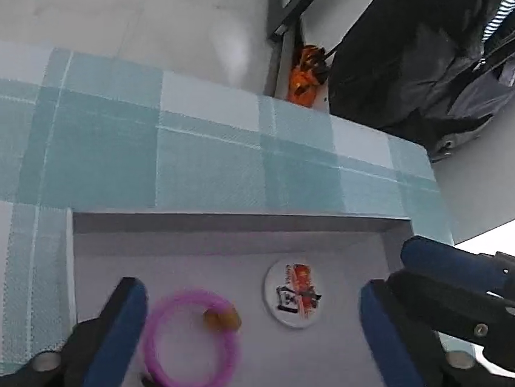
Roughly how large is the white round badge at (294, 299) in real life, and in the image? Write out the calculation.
Actual span ≈ 4.1 cm
Endpoints: (294, 257), (294, 327)
Span in pixels = 327 − 257 = 70 px
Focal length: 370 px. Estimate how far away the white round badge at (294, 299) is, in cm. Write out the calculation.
Depth = focal length × actual span ÷ span in pixels = 370 × 4.1 ÷ 70 = 21.7 cm
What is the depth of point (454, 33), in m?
0.361
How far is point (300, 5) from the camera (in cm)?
92.5
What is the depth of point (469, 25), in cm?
32.4
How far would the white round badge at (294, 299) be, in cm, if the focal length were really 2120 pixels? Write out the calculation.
Depth = focal length × actual span ÷ span in pixels = 2120 × 4.1 ÷ 70 = 124.2 cm
